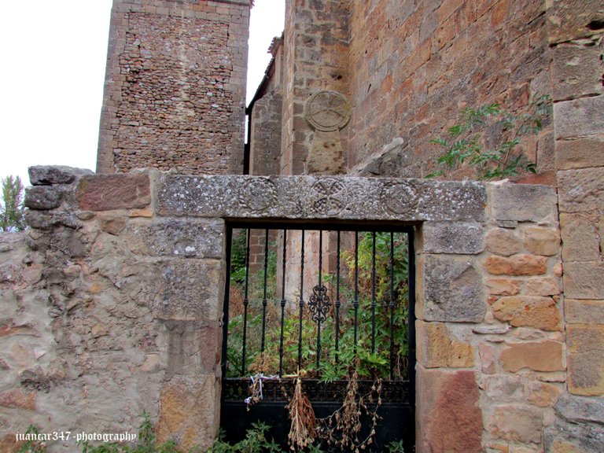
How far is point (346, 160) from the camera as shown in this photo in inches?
286

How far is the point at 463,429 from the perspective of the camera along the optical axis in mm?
2338

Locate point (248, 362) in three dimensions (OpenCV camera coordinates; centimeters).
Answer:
(-36, 92, 307)

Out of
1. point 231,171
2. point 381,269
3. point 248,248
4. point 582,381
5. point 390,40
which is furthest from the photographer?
point 231,171

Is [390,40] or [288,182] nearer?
[288,182]

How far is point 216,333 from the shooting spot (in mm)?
2393

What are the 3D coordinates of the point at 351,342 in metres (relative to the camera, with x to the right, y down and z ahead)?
(0.34, 0.81, 3.15)

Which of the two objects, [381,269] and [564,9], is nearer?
[564,9]

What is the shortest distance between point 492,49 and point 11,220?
622 inches

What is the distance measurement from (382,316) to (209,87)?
12.2m

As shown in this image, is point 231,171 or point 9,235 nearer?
point 9,235

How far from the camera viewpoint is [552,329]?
2367 millimetres

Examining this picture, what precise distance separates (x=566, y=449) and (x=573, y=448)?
3 cm

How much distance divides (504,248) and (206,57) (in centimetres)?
1338

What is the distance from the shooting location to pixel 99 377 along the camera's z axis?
233cm

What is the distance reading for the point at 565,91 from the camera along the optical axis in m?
2.46

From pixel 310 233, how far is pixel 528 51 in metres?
3.62

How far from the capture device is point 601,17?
7.94 ft

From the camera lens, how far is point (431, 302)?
2418 mm

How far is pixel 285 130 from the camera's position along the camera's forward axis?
7836mm

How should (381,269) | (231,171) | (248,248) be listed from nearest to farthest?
(248,248) → (381,269) → (231,171)

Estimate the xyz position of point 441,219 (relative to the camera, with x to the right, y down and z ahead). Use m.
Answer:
(0.75, -0.04, 2.45)

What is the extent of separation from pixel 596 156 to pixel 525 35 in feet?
5.77
